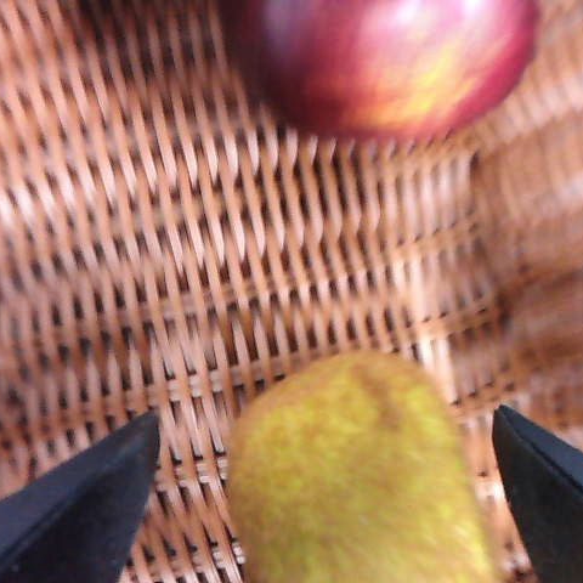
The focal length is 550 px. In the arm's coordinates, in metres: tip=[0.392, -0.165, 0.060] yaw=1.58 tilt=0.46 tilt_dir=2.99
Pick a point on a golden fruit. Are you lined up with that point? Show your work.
Golden fruit: pixel (356, 474)
Going straight down, the gripper lands at: (333, 424)
Error right in the image ≈ 0.002 m
Error up in the image ≈ -0.005 m
Image right, in the arm's axes = (cos(yaw), sin(yaw)) = (cos(1.58), sin(1.58)) = (-0.009, 1.000)
Image up, in the arm's axes = (-sin(yaw), cos(yaw)) = (-1.000, -0.009)
Move = error right × image right + error up × image up = 0.002 × (-0.009, 1.000) + (-0.005) × (-1.000, -0.009) = (0.005, 0.002) m
Target = tip + move = (0.392, -0.165) + (0.005, 0.002) = (0.397, -0.163) m
Distance to move = √(0.005² + 0.002²) = 0.005 m
Lined up (within 0.02 m)? 0.005 < 0.02, so yes
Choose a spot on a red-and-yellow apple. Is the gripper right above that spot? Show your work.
Red-and-yellow apple: pixel (380, 55)
Going straight down, the gripper lands at: (333, 424)
Error right in the image ≈ 0.007 m
Error up in the image ≈ 0.071 m
Image right, in the arm's axes = (cos(yaw), sin(yaw)) = (cos(1.58), sin(1.58)) = (-0.009, 1.000)
Image up, in the arm's axes = (-sin(yaw), cos(yaw)) = (-1.000, -0.009)
Move = error right × image right + error up × image up = 0.007 × (-0.009, 1.000) + 0.071 × (-1.000, -0.009) = (-0.071, 0.006) m
Target = tip + move = (0.392, -0.165) + (-0.071, 0.006) = (0.321, -0.159) m
Distance to move = √((-0.071)² + 0.006²) = 0.071 m
Lined up (within 0.02 m)? 0.071 ≥ 0.02, so no
